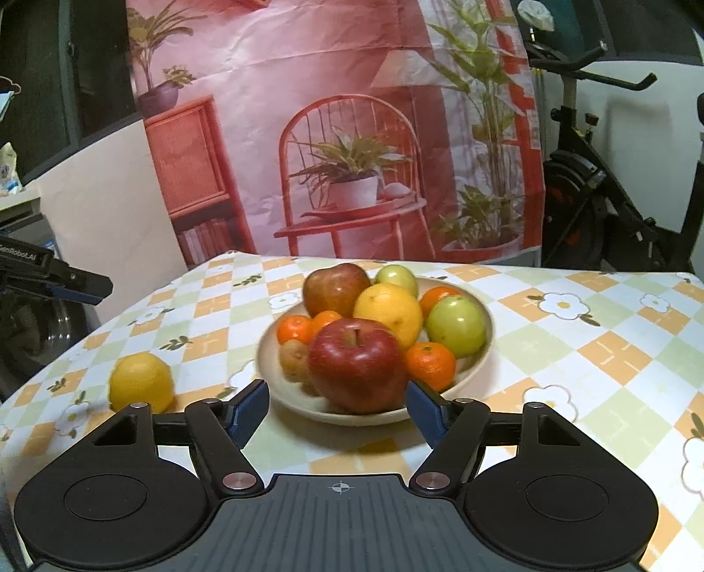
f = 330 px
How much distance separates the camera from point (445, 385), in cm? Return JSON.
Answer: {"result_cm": 20.5}
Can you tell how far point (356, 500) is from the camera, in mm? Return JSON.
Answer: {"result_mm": 53}
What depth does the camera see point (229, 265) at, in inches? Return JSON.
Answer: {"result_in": 24.1}
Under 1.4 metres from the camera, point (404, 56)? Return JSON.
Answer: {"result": true}
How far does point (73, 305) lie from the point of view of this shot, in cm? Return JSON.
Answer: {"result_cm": 100.0}
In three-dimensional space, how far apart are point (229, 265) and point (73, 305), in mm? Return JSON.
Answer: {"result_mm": 929}
